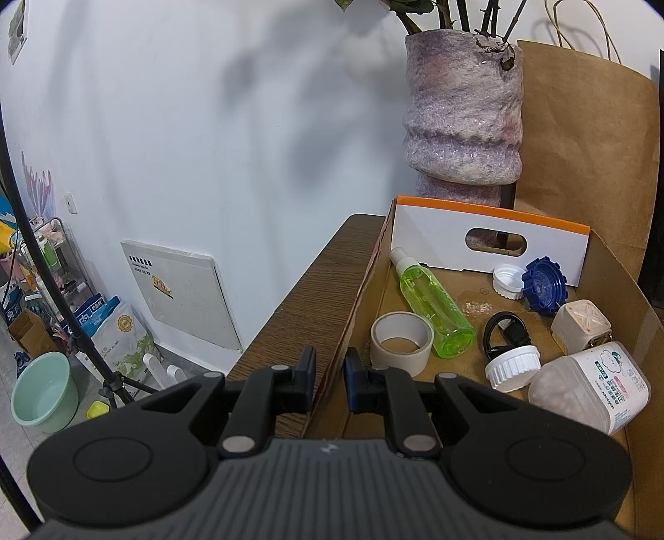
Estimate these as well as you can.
If I push the blue cap at column 544, row 289 from its right side, will it move toward the centre or away from the centre of the photo? -> Toward the centre
If the beige cube at column 581, row 326 were put where the white-lidded jar is and the white-lidded jar where the beige cube at column 581, row 326 is, would the white-lidded jar be moving away from the camera? -> Yes
In photo terms, if a rope tied to the beige cube at column 581, row 326 is pulled leftwards, does the beige cube at column 581, row 326 move toward the centre or away from the centre? -> Toward the centre
Would a stick that only spans the distance from the camera to the white-lidded jar be long enough to touch the white cap at column 508, row 281 from the camera? -> No
If the tape roll and the white cap at column 508, row 281 got mixed up and traded places, where would the white cap at column 508, row 281 sit relative to the tape roll afterward, left or right? -> Left
Looking at this photo's reflection in a mirror, which side of the picture is the beige cube at column 581, row 326 on, left or right? -> Left
